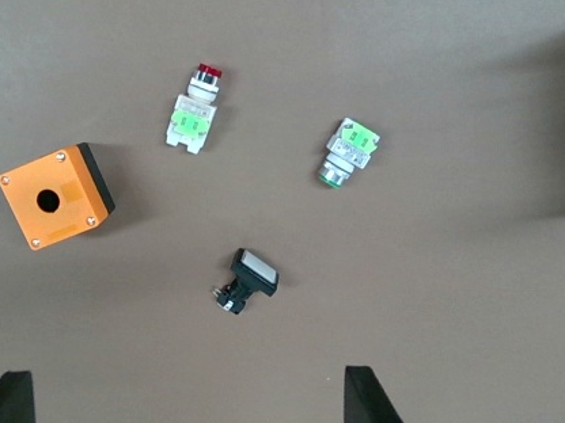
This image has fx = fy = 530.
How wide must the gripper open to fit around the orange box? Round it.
about 9 centimeters
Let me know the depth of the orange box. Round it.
about 48 centimeters
